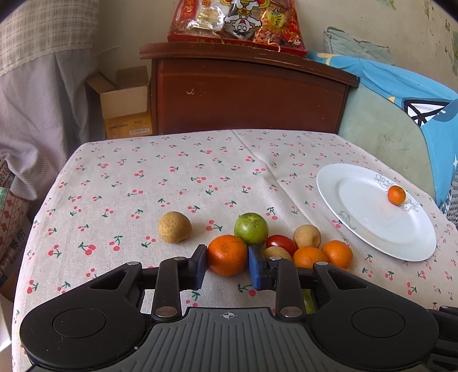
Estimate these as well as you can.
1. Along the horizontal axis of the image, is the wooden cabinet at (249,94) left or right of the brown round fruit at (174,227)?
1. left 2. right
2. right
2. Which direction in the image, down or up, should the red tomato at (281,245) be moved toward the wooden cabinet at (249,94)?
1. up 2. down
1. up
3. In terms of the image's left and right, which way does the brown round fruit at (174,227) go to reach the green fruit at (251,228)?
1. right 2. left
1. right
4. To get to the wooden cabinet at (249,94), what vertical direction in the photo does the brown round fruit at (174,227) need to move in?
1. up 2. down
1. up
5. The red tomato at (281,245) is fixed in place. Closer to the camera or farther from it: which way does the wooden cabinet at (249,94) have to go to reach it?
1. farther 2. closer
2. closer
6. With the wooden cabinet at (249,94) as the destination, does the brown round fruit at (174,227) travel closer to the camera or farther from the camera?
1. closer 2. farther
2. farther
